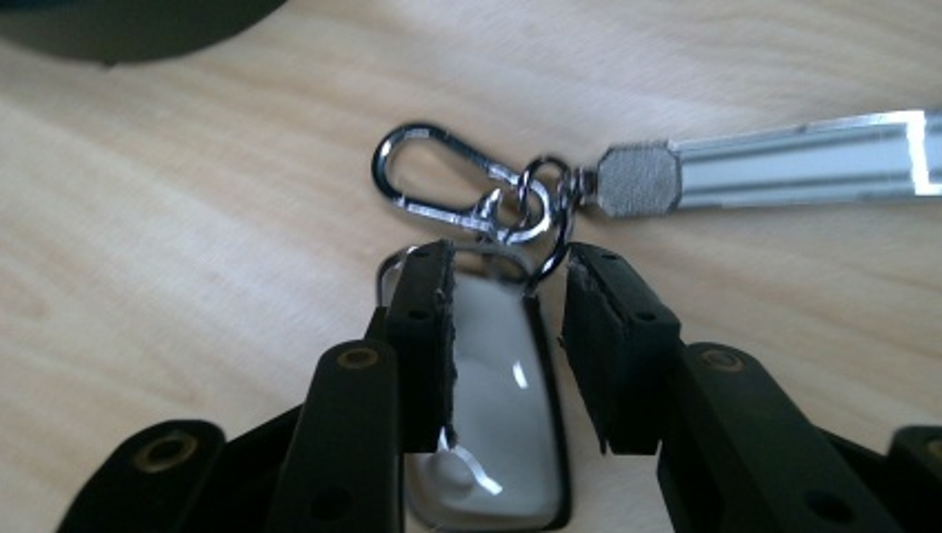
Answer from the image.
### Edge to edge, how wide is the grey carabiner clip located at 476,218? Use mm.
It's about 19 mm across.

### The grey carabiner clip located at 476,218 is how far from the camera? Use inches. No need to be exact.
The depth is 5 in.

